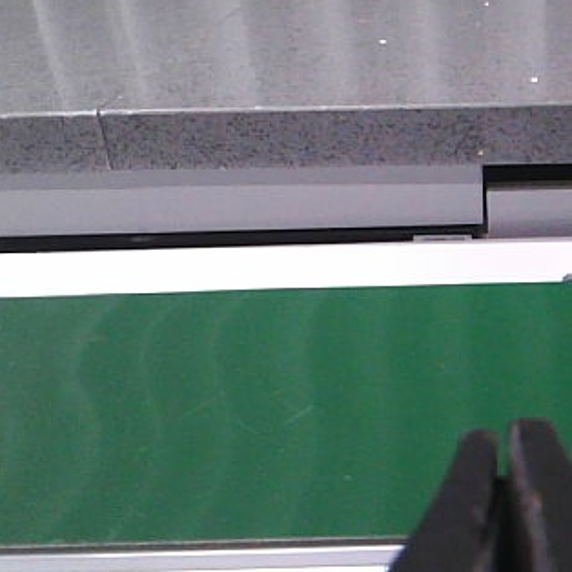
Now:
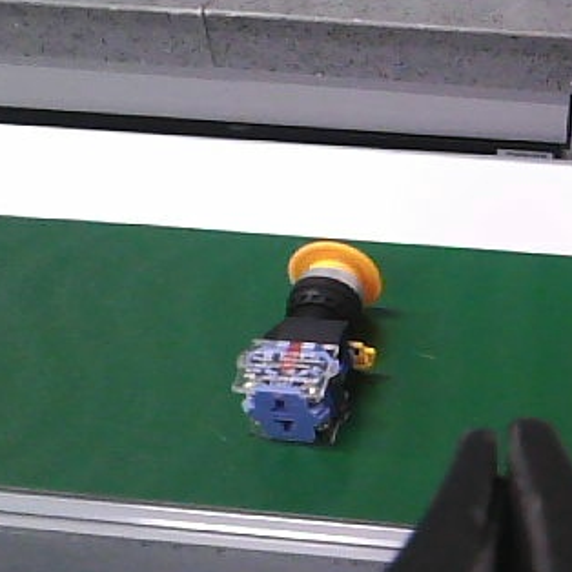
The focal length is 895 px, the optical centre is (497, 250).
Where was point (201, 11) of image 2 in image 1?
[96, 112]
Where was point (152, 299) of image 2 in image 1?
[20, 361]
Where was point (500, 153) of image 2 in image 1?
[416, 239]
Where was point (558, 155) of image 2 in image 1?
[476, 236]
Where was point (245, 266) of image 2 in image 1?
[129, 324]
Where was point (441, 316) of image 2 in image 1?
[346, 347]
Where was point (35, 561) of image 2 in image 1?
out of view
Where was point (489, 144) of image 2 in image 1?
[404, 232]
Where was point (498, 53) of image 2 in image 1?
[403, 129]
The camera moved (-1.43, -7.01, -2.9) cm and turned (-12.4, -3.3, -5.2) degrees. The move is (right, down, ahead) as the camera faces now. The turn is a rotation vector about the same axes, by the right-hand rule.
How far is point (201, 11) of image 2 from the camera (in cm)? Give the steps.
Match in image 1: (96, 112)
Lens distortion: small
Without the rotation = (96, 112) rotated by (12.4, 3.3, 5.2) degrees = (157, -126)
Disparity in y = -126 - 11 = -137 px
Pixels from centre = -126 - 250 = -376 px
Depth = (focal length * move down - pixels from centre * move ahead) / disparity = (895 * (-7.01) - (-376) * (-2.9)) / (-137) = (-6273.95 - 1090.4) / (-137) = -7364.35 / (-137) = 53.8 cm
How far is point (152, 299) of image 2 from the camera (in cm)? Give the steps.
Match in image 1: (20, 361)
Lens distortion: too large to triangulate
Estimated depth ~ 38.5 cm
